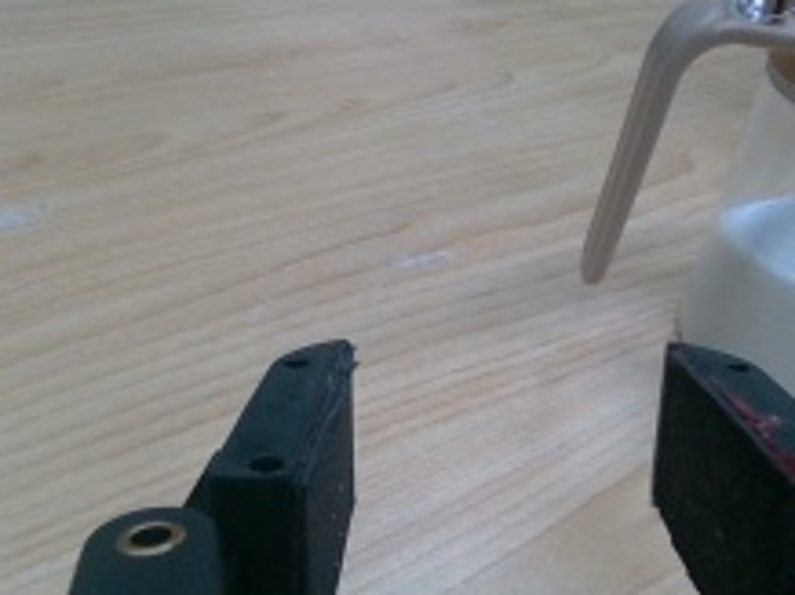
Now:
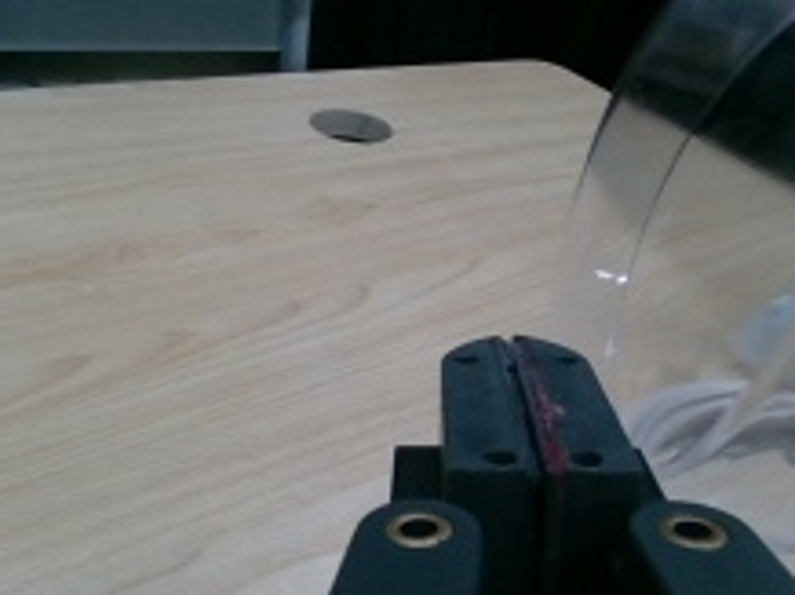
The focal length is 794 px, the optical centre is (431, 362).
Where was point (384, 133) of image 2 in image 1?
out of view
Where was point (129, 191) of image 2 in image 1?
[288, 15]
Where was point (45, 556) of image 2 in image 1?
[286, 222]
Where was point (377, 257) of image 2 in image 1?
[515, 55]
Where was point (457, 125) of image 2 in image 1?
out of view
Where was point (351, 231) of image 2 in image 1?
[488, 40]
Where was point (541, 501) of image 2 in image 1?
on the gripper
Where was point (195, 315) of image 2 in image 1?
[366, 89]
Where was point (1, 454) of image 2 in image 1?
[233, 166]
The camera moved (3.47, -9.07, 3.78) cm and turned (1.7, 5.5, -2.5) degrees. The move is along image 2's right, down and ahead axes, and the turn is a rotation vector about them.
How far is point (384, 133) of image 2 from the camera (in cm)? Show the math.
In image 1: out of view, so can't triangulate
Depth by eye ≈ 47.2 cm
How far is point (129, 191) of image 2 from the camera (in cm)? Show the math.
In image 1: (288, 15)
Lens distortion: small
Without the rotation = (288, 15) rotated by (-1.7, -5.5, 2.5) degrees = (225, 28)
Parallax in y = 28 - 191 = -163 px
Pixels from centre = 28 - 362 = -334 px
Depth = (focal length × move down - pixels from centre × move ahead) / parallax = (794 × (-9.07) - (-334) × 3.78) / (-163) = (-7201.58 - (-1262.52)) / (-163) = -5939.06 / (-163) = 36.4 cm
